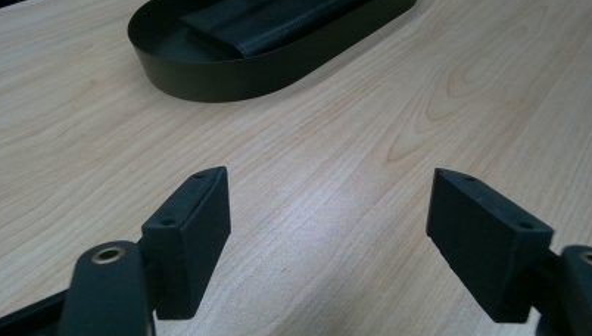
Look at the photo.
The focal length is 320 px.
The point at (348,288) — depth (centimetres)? 13 centimetres
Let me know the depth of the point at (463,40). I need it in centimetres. 26 centimetres
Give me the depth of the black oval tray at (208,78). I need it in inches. 8 inches
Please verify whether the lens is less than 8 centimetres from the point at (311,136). Nope
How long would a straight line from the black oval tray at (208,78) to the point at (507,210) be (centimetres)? 18 centimetres
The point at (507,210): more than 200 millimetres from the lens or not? Nope
